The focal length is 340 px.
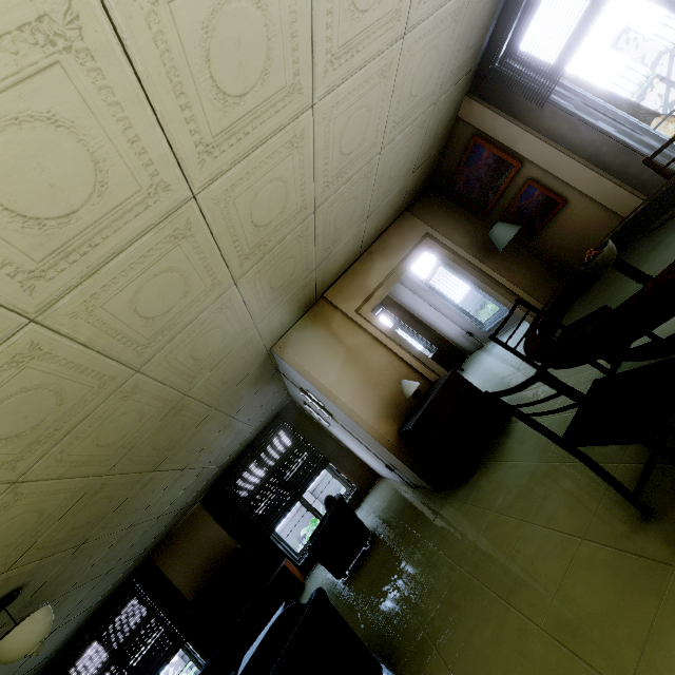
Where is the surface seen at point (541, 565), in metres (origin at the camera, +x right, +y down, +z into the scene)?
(1.18, 1.32, 1.94)

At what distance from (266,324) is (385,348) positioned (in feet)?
5.60

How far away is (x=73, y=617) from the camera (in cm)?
549

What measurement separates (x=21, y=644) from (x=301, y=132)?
4872 mm

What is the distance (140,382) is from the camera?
266 centimetres

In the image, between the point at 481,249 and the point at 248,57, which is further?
the point at 481,249

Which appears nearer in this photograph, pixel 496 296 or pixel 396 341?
pixel 396 341

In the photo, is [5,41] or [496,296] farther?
[496,296]

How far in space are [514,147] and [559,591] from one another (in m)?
4.73

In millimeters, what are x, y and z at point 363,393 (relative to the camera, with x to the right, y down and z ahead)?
(342, 747, 4469)

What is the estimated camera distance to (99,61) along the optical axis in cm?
118

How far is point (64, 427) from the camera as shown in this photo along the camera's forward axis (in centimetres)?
229

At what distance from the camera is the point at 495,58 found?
3811 millimetres

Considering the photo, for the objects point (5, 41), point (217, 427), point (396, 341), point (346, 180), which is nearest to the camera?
point (5, 41)

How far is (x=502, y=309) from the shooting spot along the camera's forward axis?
6.84 metres

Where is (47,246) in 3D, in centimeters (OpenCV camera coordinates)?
(-123, -39, 144)

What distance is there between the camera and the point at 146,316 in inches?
87.3

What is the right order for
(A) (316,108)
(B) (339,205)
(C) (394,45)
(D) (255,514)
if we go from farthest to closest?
1. (D) (255,514)
2. (B) (339,205)
3. (C) (394,45)
4. (A) (316,108)

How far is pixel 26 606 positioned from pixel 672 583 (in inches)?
224

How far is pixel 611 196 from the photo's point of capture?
404 cm

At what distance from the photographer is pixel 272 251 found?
298cm

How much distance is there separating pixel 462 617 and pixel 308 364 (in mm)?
3027

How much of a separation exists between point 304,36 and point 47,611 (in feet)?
16.9
